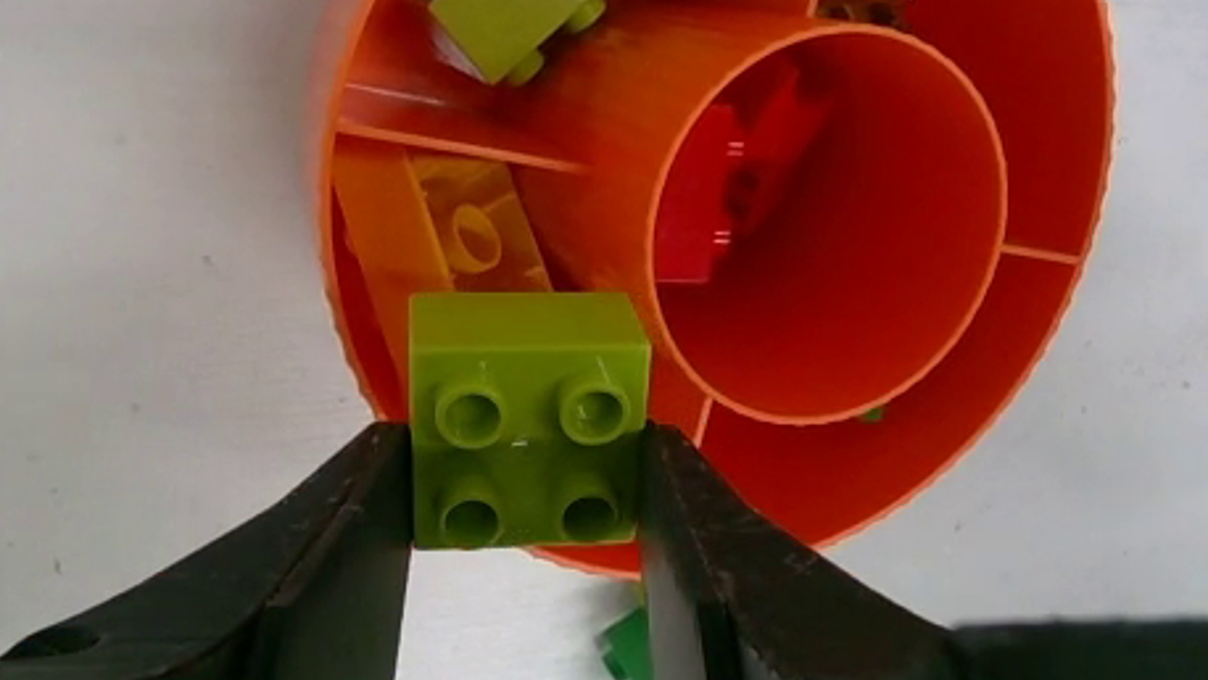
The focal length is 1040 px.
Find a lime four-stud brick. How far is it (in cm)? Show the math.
Position in the image: (531, 417)
Edges: (530, 293), (530, 546)
Span in the image = 546 − 293 = 253 px
Physical span ≈ 3.5 cm
Depth = focal length × physical span ÷ span in the image = 1040 × 3.5 ÷ 253 = 14.4 cm
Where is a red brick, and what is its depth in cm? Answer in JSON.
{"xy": [716, 185], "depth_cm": 17.7}
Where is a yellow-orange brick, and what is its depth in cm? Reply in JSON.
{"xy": [478, 227], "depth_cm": 19.2}
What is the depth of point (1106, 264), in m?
0.33
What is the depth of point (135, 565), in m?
0.27
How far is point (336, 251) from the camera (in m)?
0.16
